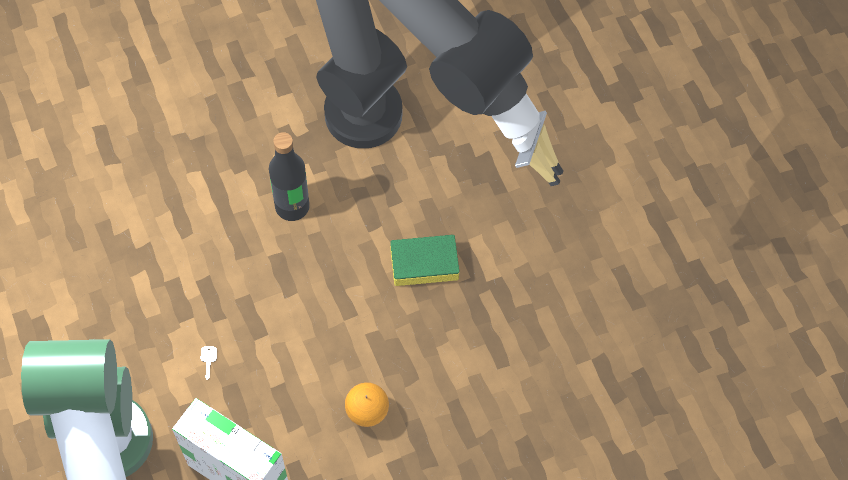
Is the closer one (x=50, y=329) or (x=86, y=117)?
(x=50, y=329)

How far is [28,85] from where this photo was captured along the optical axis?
2.657 m

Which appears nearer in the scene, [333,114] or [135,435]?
[135,435]

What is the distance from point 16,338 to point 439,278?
27.90 inches

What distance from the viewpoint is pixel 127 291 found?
2489 millimetres

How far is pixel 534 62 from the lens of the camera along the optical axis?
2695 mm

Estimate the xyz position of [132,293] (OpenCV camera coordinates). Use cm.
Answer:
(-49.0, 9.0, 248.8)

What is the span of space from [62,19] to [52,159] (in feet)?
0.958

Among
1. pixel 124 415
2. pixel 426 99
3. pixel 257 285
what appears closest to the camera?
pixel 124 415

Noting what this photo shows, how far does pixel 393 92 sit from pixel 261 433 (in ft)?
2.146

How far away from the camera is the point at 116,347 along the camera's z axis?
2.446 metres

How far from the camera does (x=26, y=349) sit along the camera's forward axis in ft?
6.743

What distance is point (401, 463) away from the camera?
237.0cm

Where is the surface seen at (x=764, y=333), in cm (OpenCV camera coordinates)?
(57.0, 15.6, 247.5)

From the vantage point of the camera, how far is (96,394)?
80.29 inches

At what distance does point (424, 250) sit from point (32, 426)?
0.701 metres

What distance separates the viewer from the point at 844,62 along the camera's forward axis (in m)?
2.706

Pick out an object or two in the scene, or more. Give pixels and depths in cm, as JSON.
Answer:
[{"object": "key", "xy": [208, 358], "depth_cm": 243.7}, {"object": "bottle", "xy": [288, 180], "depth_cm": 242.0}]
